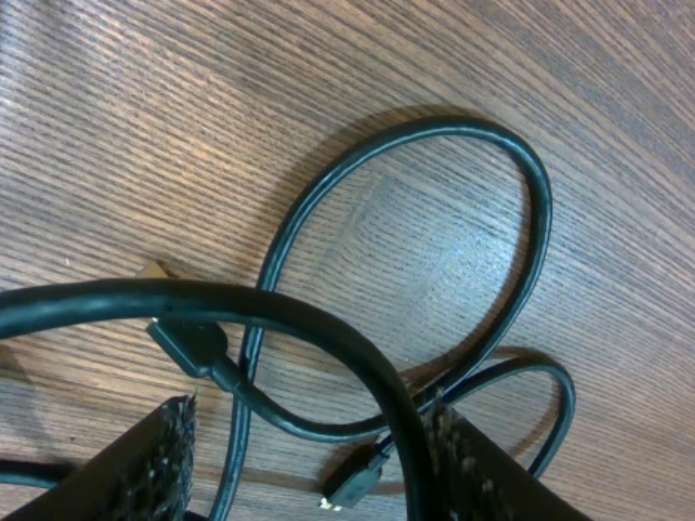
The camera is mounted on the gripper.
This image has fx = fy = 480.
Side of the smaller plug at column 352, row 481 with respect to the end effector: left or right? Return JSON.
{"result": "right"}

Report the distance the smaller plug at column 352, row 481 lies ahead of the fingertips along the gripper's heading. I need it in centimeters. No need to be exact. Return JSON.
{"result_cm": 6}

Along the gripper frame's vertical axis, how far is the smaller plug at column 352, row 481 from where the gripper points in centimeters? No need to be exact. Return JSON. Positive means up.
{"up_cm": -9}

